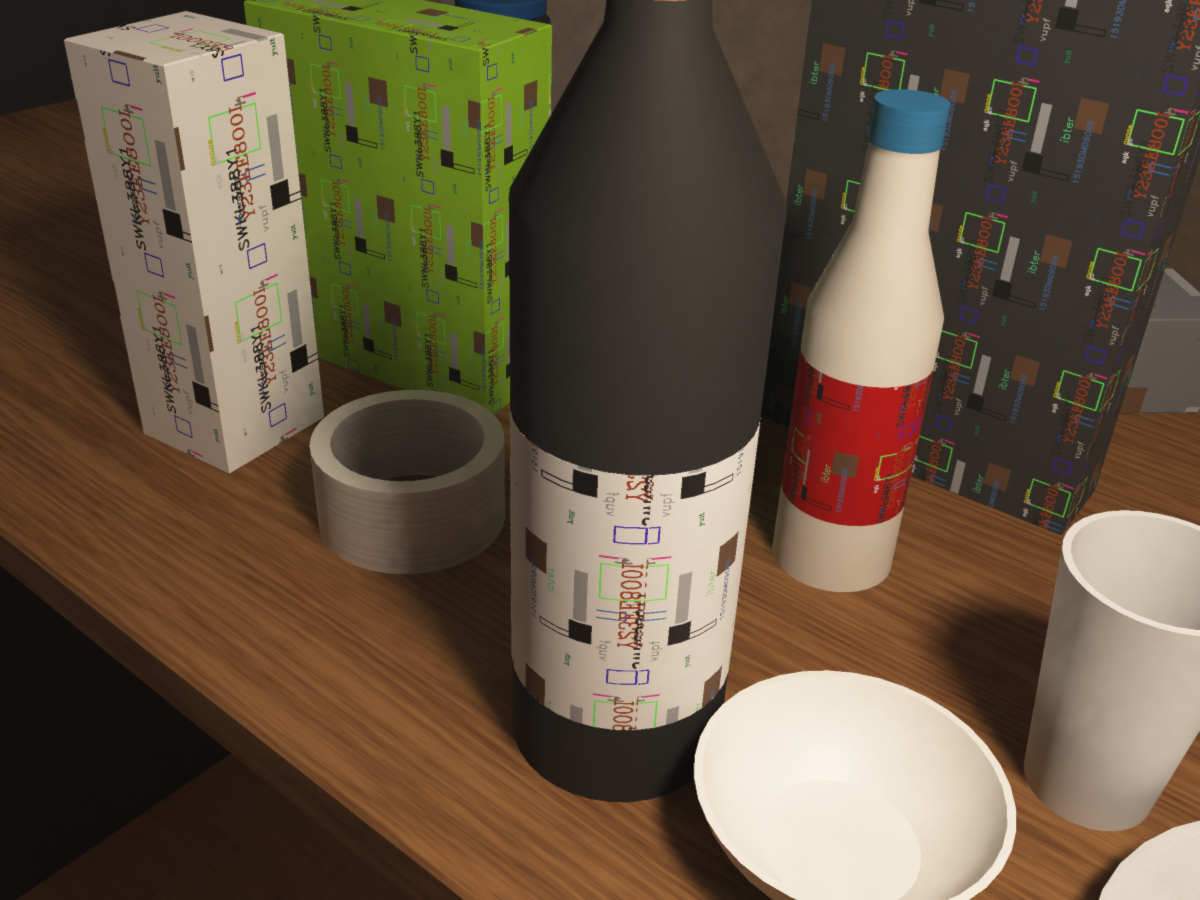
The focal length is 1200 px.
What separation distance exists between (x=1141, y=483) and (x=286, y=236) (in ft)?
1.60

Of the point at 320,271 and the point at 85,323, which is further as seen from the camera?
the point at 85,323

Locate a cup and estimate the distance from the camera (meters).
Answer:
(1117, 669), 0.418 meters

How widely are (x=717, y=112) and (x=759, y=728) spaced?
246 mm

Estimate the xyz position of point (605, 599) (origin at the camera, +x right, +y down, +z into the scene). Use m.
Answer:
(0.002, 0.052, 0.415)

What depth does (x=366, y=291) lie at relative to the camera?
2.322 feet

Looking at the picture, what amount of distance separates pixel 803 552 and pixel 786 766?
0.427 ft

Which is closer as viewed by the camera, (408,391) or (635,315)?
(635,315)

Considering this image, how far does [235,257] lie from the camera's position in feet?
1.97

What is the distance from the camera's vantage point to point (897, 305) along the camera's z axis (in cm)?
50.5

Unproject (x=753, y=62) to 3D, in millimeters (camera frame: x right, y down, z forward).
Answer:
(400, -1011, 3127)

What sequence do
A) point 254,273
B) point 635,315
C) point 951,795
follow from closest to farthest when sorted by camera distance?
1. point 635,315
2. point 951,795
3. point 254,273

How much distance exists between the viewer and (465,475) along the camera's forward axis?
0.57 m

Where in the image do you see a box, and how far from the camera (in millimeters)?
[411,180], 650 millimeters

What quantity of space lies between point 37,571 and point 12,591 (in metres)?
0.84

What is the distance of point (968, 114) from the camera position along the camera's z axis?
1.853ft

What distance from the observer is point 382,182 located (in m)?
0.66

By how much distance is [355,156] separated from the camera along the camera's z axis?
26.11 inches

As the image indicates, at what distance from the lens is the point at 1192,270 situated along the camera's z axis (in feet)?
10.10
